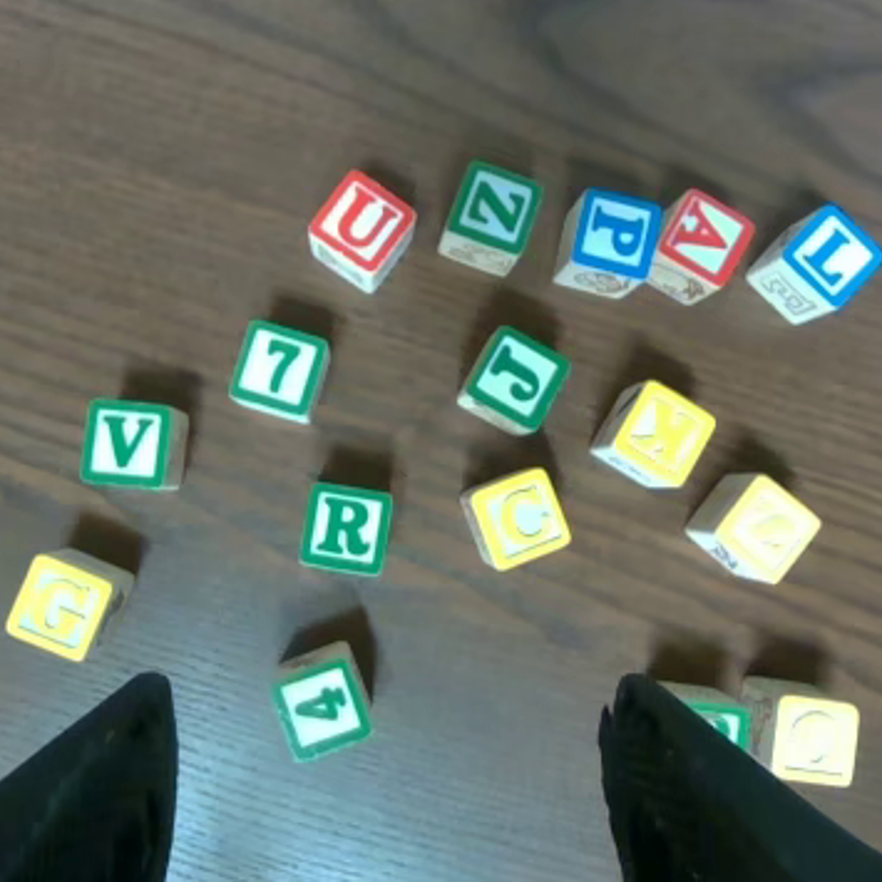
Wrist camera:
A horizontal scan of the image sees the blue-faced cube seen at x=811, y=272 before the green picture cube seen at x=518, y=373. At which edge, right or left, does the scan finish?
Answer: left
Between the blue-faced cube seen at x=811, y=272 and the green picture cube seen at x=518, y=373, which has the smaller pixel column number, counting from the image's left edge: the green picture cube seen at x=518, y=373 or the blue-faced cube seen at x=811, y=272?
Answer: the green picture cube
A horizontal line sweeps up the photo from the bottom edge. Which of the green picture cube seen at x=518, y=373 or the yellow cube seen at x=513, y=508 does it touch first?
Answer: the yellow cube
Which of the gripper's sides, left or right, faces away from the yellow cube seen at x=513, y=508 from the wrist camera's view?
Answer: left
